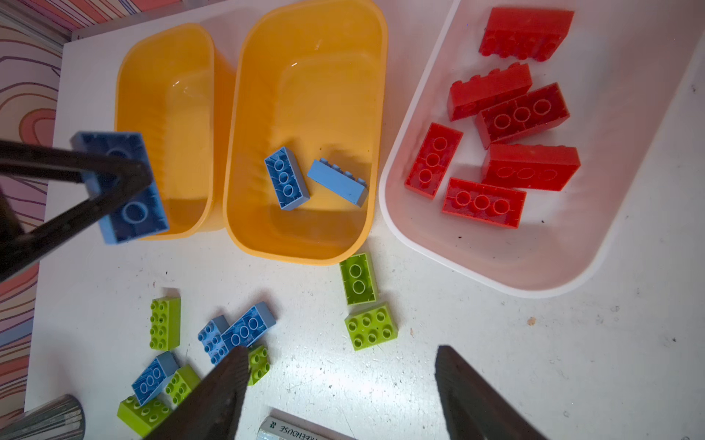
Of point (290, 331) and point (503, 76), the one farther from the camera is point (290, 331).
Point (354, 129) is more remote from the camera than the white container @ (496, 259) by 5.0 cm.
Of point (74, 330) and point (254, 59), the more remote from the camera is point (74, 330).
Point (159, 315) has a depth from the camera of 34.8 cm.
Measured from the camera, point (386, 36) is 22.2 cm away.
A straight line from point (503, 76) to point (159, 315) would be 48.6 cm long.
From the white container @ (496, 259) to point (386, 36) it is 22.2 cm.
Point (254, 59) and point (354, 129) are 13.8 cm apart.
